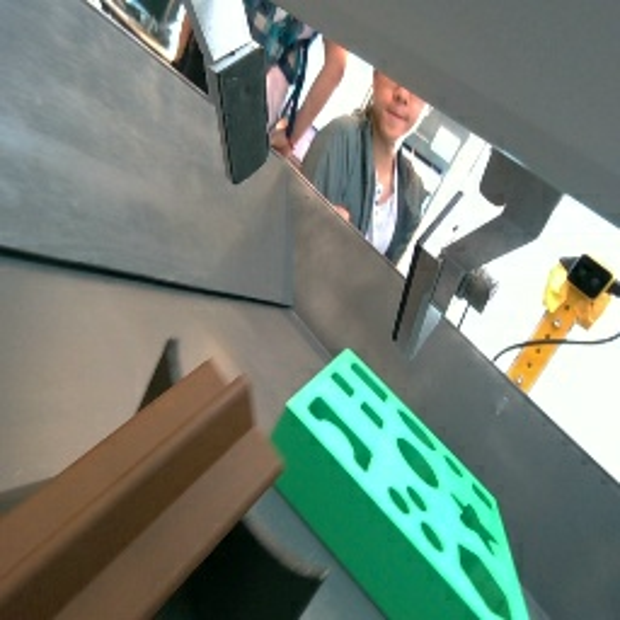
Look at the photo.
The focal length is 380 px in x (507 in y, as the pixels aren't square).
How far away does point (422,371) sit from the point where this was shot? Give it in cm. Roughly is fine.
56 centimeters
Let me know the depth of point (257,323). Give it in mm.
519 millimeters
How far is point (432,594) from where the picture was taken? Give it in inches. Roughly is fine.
11 inches
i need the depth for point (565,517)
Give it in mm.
467 millimeters
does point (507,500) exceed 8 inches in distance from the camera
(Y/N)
Y
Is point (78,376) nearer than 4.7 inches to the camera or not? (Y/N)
N
